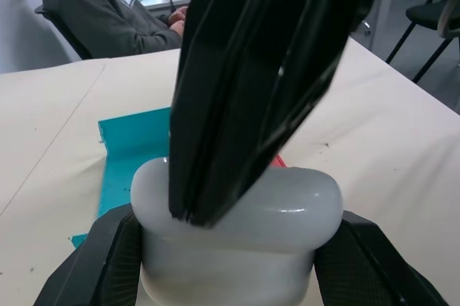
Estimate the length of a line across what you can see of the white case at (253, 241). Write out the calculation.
Actual size ≈ 4.5 cm
Endpoints: (142, 234), (320, 246)
Apparent size = √((320 − 142)² + (246 − 234)²) = 178 px
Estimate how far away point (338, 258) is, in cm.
7.8
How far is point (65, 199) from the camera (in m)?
0.295
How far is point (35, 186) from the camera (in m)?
0.322
